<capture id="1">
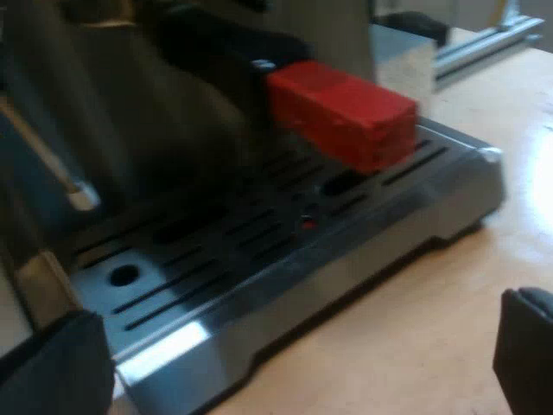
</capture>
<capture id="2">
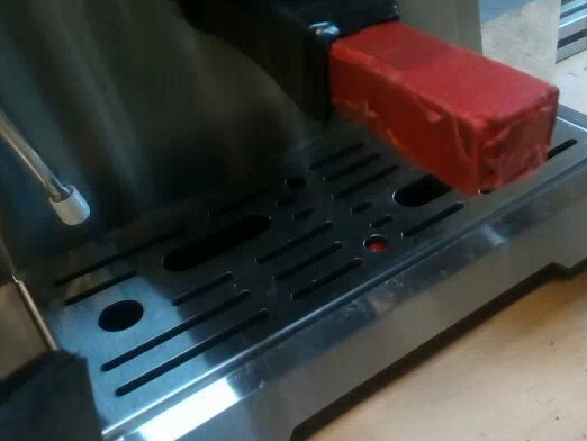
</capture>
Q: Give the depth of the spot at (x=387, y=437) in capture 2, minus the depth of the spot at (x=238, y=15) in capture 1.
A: -0.052 m.
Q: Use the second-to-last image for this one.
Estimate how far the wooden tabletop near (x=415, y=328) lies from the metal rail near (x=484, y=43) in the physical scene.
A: Approx. 0.405 m.
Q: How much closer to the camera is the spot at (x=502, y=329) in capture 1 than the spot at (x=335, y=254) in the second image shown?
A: 0.183 m.
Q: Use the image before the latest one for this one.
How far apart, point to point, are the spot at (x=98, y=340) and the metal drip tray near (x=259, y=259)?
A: Approx. 0.188 m.
